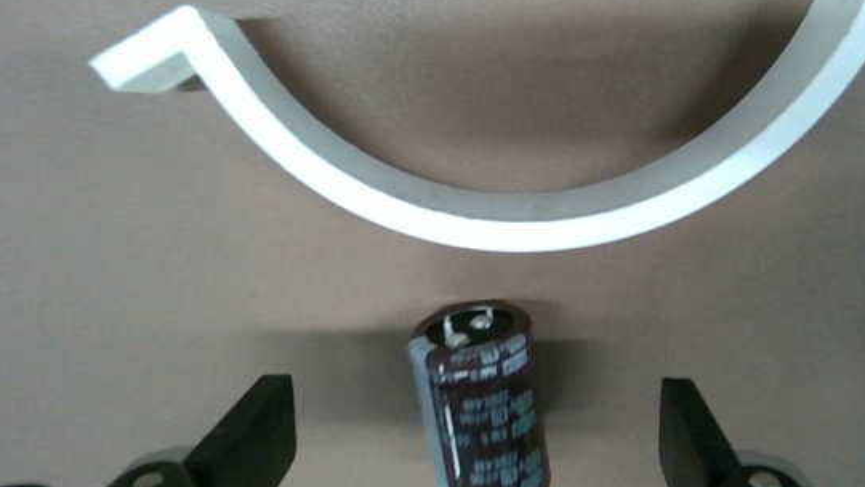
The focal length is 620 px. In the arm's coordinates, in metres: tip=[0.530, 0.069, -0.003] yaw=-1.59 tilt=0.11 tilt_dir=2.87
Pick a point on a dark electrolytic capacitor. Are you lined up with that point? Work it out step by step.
Dark electrolytic capacitor: pixel (470, 353)
Spot straight below the gripper: (477, 411)
Error right in the image ≈ 0.001 m
Error up in the image ≈ 0.026 m
Image right, in the arm's axes = (cos(yaw), sin(yaw)) = (cos(-1.59), sin(-1.59)) = (-0.019, -1.000)
Image up, in the arm's axes = (-sin(yaw), cos(yaw)) = (1.000, -0.019)
Move = error right × image right + error up × image up = 0.001 × (-0.019, -1.000) + 0.026 × (1.000, -0.019) = (0.026, -0.001) m
New position = tip + move = (0.530, 0.069) + (0.026, -0.001) = (0.556, 0.068) m
Length of the move = √(0.026² + (-0.001)²) = 0.026 m
Lined up (within 0.02 m)? 0.026 ≥ 0.02, so no
